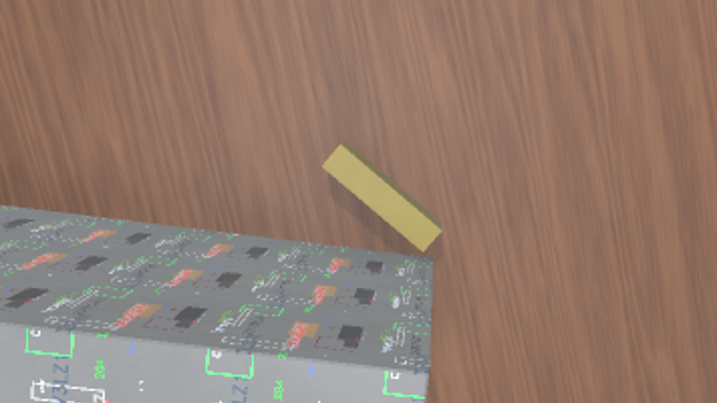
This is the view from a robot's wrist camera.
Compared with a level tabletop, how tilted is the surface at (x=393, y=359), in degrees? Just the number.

89

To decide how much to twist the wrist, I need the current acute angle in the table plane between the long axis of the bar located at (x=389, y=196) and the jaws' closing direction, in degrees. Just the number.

42

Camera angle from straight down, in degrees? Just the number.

10

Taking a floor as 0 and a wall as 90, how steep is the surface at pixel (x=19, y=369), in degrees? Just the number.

0

